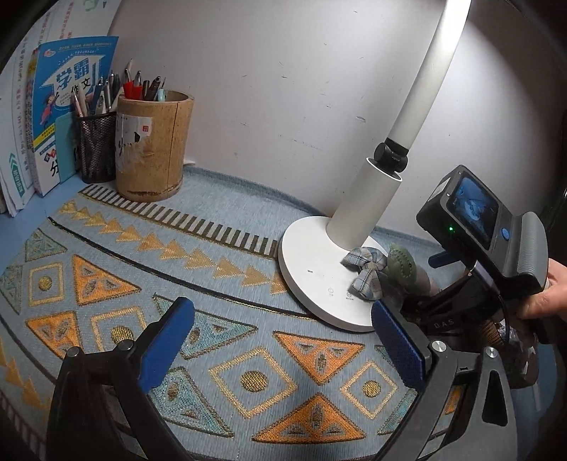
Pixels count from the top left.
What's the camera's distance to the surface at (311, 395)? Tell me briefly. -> Maybe 127 millimeters.
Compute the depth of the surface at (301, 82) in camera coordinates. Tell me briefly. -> Close to 207 millimeters.
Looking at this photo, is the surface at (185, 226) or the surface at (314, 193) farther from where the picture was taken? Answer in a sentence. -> The surface at (314, 193), it's more distant.
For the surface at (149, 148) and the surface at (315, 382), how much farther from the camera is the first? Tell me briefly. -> Looks like 44 millimeters.
